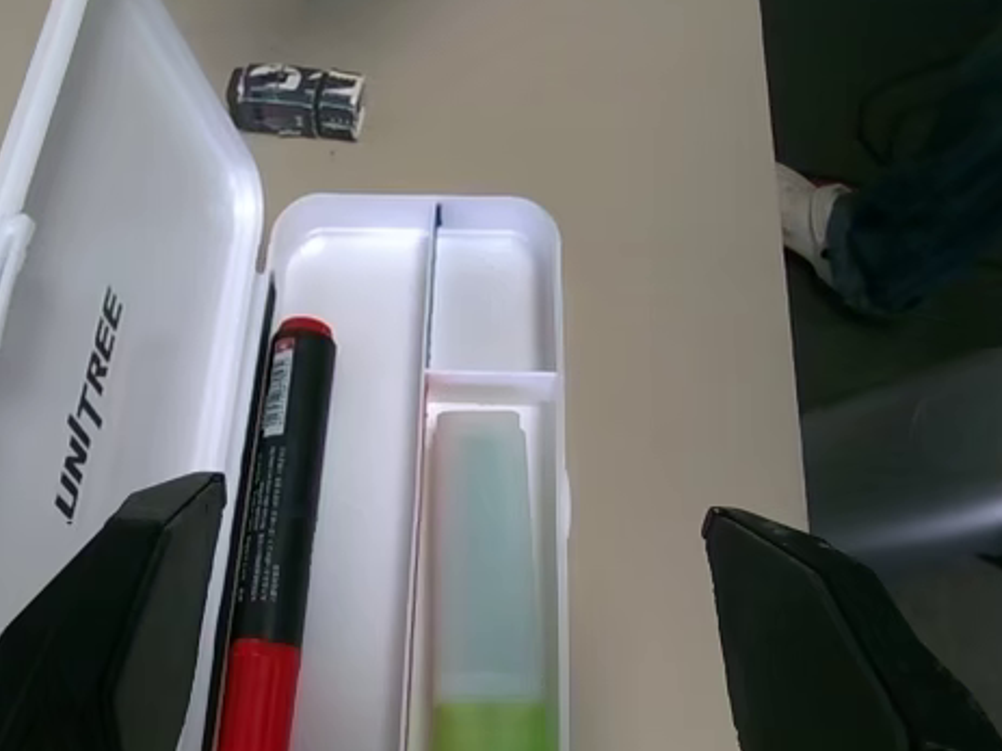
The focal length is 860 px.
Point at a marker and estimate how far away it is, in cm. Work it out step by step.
Pixel: (273, 552)
Opposite edges: (238, 549), (311, 558)
Size in the image = sqrt((311 - 238)**2 + (558 - 549)**2) = 74 px
Actual size ~ 1.9 cm
Depth = focal length * actual size / size in the image = 860 * 1.9 / 74 = 22.1 cm
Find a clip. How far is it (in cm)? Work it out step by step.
Pixel: (295, 98)
Opposite edges: (293, 138), (297, 65)
Size in the image = sqrt((297 - 293)**2 + (138 - 65)**2) = 73 px
Actual size ~ 2.3 cm
Depth = focal length * actual size / size in the image = 860 * 2.3 / 73 = 27.1 cm
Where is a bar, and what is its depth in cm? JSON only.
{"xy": [488, 615], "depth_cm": 21.7}
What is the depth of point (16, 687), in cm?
7.9
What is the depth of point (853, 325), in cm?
109.2
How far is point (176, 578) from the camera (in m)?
0.103
